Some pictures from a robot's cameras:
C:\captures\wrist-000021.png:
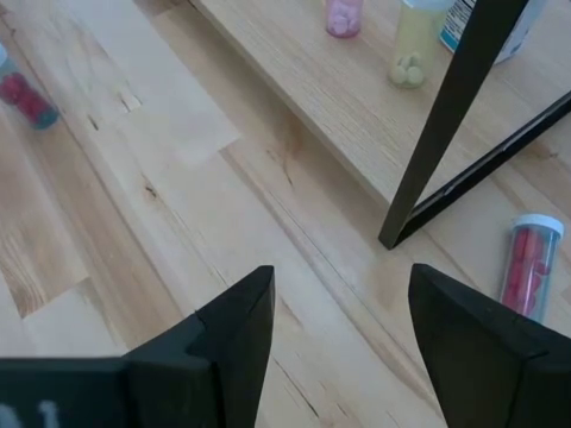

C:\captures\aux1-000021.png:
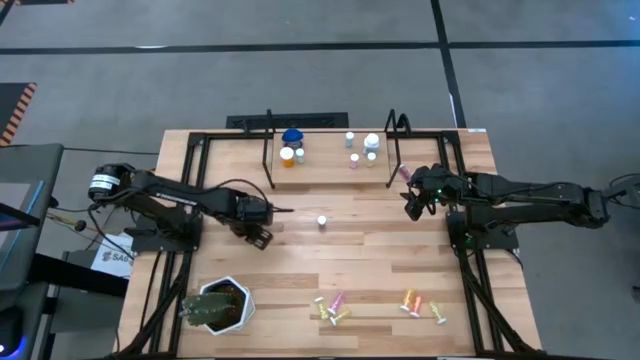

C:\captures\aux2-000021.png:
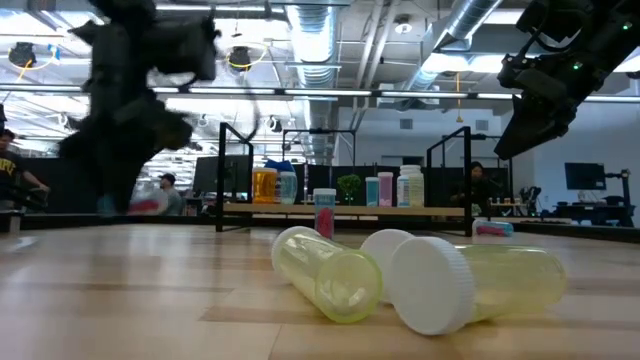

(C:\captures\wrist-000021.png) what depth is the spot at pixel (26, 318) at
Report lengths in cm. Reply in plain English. 23.5 cm, roughly.
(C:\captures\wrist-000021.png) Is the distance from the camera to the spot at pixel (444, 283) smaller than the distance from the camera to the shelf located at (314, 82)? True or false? True.
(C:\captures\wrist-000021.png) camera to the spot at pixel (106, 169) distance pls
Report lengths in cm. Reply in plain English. That's 27.4 cm.
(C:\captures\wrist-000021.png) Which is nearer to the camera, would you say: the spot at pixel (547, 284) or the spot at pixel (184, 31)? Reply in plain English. The spot at pixel (547, 284).
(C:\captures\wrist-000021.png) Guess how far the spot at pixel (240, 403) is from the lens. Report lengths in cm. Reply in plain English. Its depth is about 7.3 cm.
